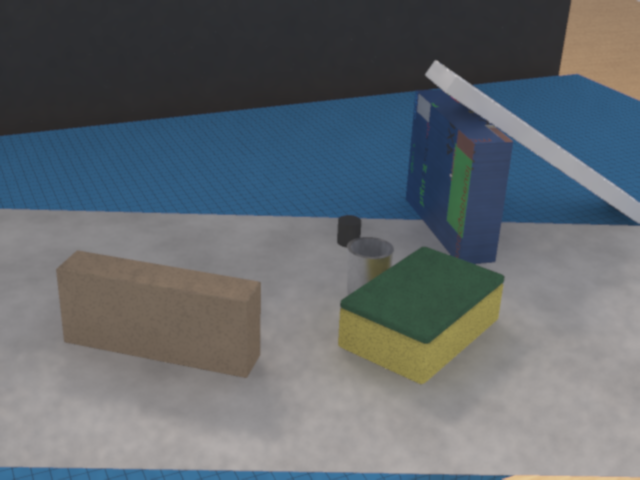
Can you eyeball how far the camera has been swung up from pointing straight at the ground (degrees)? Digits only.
63
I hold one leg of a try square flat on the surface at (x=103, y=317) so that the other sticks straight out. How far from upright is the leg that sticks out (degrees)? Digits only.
90
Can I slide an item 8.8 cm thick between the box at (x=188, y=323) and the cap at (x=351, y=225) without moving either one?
yes
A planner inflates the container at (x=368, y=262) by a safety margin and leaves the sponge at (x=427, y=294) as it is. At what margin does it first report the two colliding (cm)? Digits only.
0.8
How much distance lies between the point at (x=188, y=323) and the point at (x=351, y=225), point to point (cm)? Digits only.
22.2
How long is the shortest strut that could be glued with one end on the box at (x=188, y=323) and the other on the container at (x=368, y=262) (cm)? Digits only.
10.5
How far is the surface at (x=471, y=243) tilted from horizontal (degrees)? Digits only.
90
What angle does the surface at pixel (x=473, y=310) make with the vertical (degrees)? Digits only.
2
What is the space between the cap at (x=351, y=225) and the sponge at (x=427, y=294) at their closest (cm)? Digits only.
8.5
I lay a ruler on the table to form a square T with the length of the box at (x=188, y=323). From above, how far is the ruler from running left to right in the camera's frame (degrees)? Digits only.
76
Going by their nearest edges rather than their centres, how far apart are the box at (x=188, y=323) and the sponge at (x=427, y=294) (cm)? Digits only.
5.8
